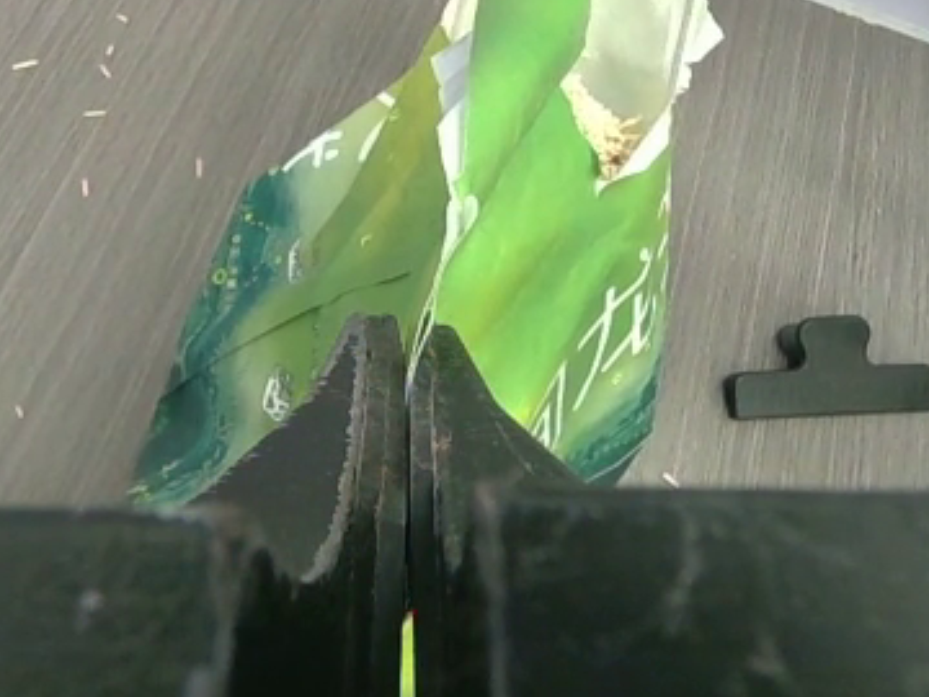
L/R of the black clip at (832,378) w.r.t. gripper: right
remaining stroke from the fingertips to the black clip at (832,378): 6.0 inches
